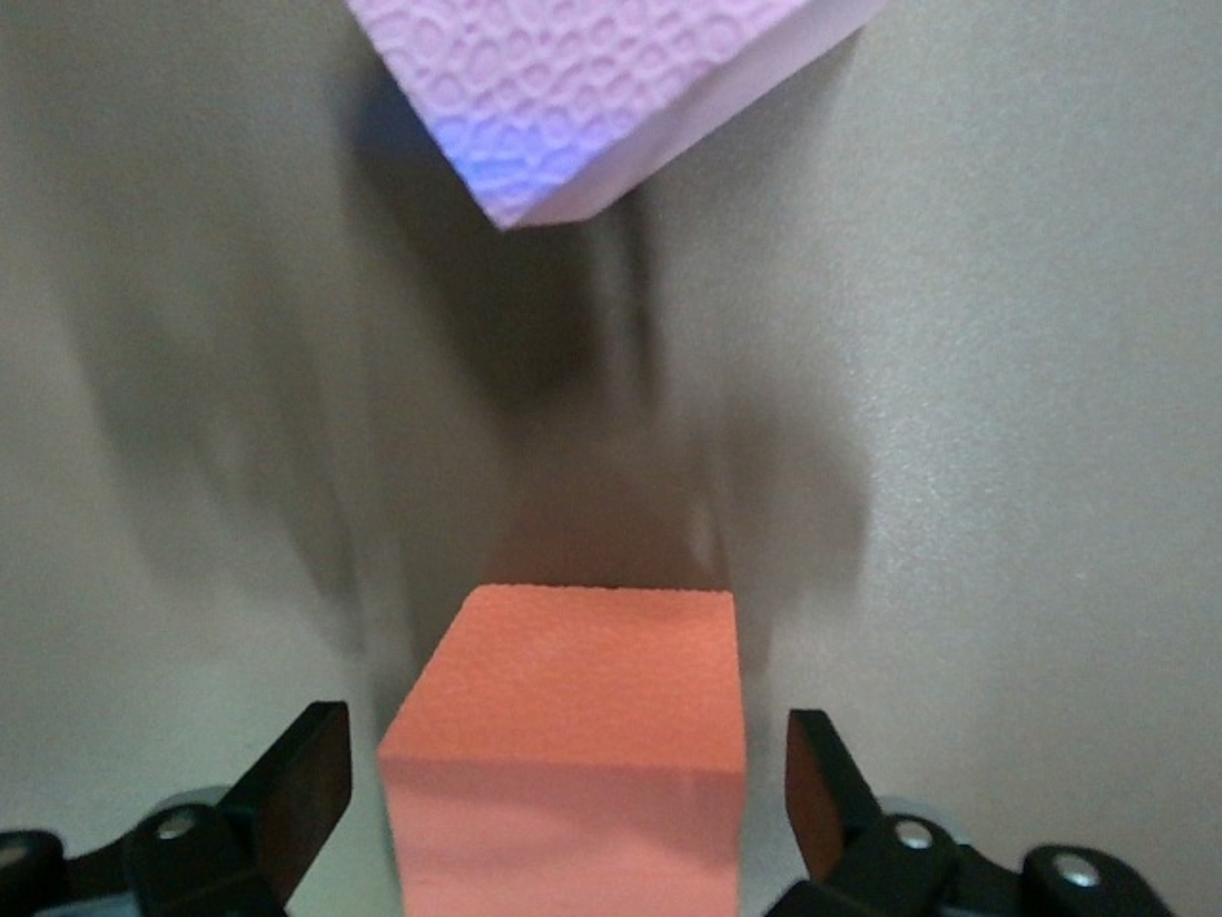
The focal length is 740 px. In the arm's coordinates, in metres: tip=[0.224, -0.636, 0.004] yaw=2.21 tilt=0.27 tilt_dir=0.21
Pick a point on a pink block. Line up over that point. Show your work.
Pink block: pixel (558, 104)
Where the gripper would land: (579, 712)
Error right in the image ~ 0.012 m, ignoring height (the point only appears left of the landing spot because of the viewpoint)
Error up in the image ~ 0.123 m
Image right, in the arm's axes = (cos(yaw), sin(yaw)) = (cos(2.21), sin(2.21)) = (-0.597, 0.803)
Image up, in the arm's axes = (-sin(yaw), cos(yaw)) = (-0.803, -0.597)
Move = error right * image right + error up * image up = 0.012 * (-0.597, 0.803) + 0.123 * (-0.803, -0.597) = (-0.106, -0.064) m
New position = tip + move = (0.224, -0.636) + (-0.106, -0.064) = (0.118, -0.700) m
Length of the move = sqrt((-0.106)**2 + (-0.064)**2) = 0.124 m
Lined up before moving (within 0.02 m)? 0.124 >= 0.02, so no
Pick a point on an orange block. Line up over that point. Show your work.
Orange block: pixel (562, 755)
Where the gripper would land: (579, 712)
Error right in the image ~ 0.008 m, ignoring height (the point only appears left of the landing spot because of the viewpoint)
Error up in the image ~ 0.036 m, ignoring height (the point only appears below the landing spot because of the viewpoint)
Image right, in the arm's axes = (cos(yaw), sin(yaw)) = (cos(2.21), sin(2.21)) = (-0.597, 0.803)
Image up, in the arm's axes = (-sin(yaw), cos(yaw)) = (-0.803, -0.597)
Move = error right * image right + error up * image up = 0.008 * (-0.597, 0.803) + 0.036 * (-0.803, -0.597) = (-0.034, -0.015) m
New position = tip + move = (0.224, -0.636) + (-0.034, -0.015) = (0.190, -0.651) m
Length of the move = sqrt((-0.034)**2 + (-0.015)**2) = 0.037 m
Lined up before moving (within 0.02 m)? 0.037 >= 0.02, so no
